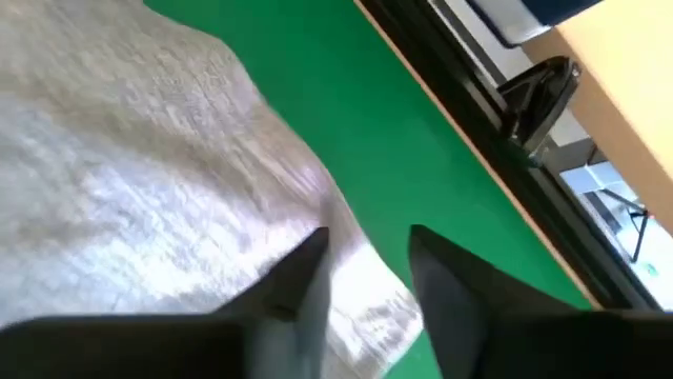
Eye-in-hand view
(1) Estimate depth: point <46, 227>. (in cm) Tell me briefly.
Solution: 11.6 cm or so.
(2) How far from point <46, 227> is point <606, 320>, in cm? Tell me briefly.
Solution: Roughly 15.1 cm.
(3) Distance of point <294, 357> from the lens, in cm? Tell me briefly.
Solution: I'd say 6.2 cm.
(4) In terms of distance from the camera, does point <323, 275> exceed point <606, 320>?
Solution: yes
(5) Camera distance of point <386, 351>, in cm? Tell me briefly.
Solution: Looks like 15.6 cm.
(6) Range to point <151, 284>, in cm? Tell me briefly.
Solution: 12.5 cm from the camera.
